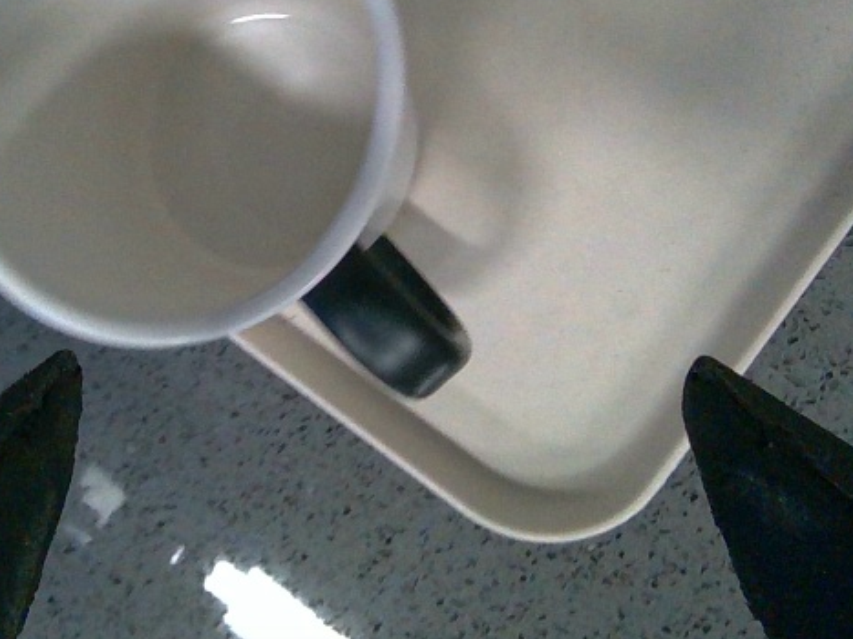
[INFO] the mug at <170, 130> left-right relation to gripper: left
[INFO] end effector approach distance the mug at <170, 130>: 12.6 centimeters
